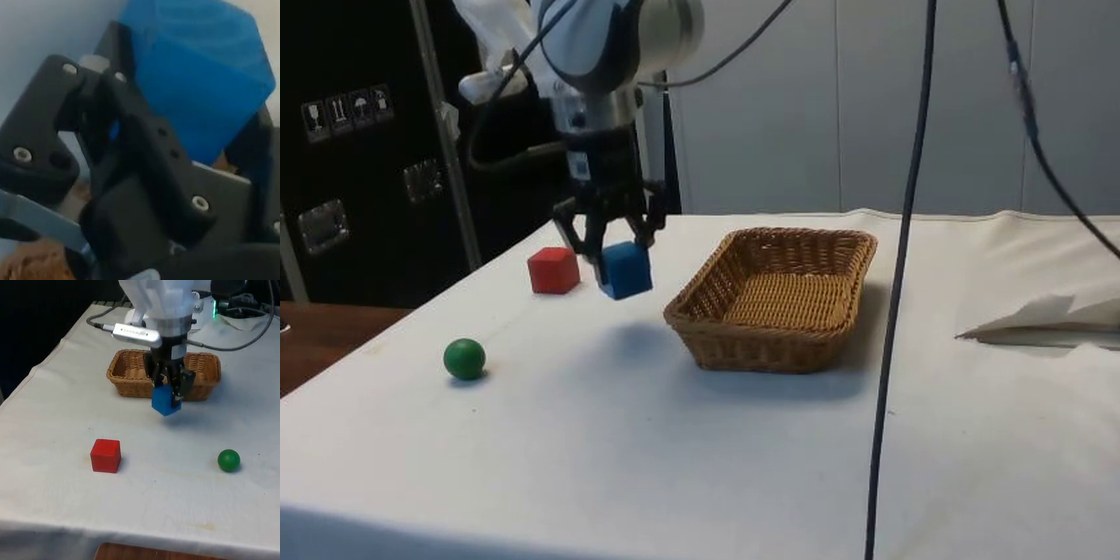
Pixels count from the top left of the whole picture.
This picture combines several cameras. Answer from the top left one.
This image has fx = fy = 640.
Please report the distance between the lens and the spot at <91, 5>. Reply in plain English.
The camera sees the spot at <91, 5> at a depth of 12.0 inches.
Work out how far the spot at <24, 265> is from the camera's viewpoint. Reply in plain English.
The z-distance from the camera to the spot at <24, 265> is 12.8 inches.
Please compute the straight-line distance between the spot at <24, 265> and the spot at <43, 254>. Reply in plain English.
distance from the spot at <24, 265> to the spot at <43, 254> is roughly 0.6 inches
